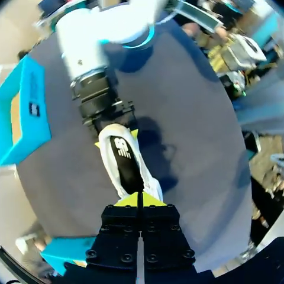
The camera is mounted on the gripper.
Work out how far the dark insole at (125, 163) is from the camera's viewpoint.
(1) 484 millimeters
(2) 211 millimeters
(3) 320 millimeters
(4) 733 millimeters
(3)
From where this photo was taken, how far away is the surface at (212, 140)?
(1) 180 millimeters
(2) 91 millimeters
(3) 354 millimeters
(4) 698 millimeters
(3)
The surface at (67, 90) — depth?
(1) 1672 millimeters
(2) 610 millimeters
(3) 368 millimeters
(4) 1009 millimeters
(3)
The surface at (177, 46) or the surface at (242, 110), which one's closer?
(1) the surface at (242, 110)
(2) the surface at (177, 46)
(2)
Please report the distance between the lens and the surface at (240, 194).
(1) 3035 millimeters
(2) 347 millimeters
(3) 1473 millimeters
(4) 715 millimeters
(2)
